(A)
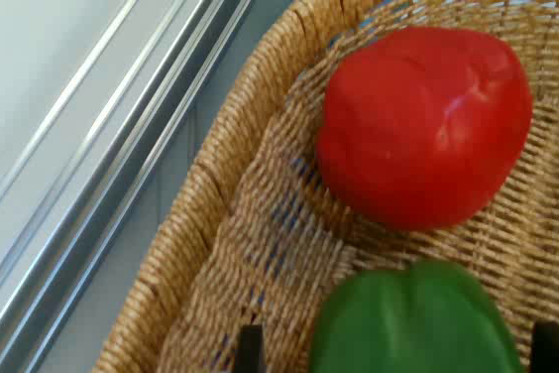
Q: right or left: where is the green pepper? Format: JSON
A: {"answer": "right"}
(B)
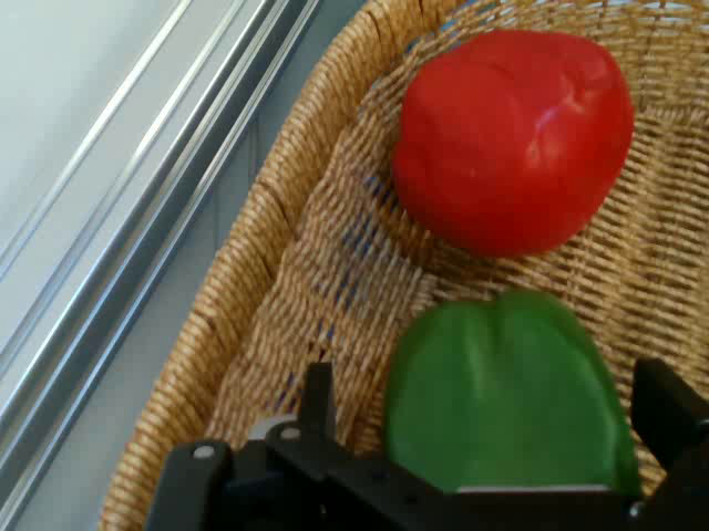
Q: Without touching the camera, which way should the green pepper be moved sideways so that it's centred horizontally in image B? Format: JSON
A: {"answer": "left"}
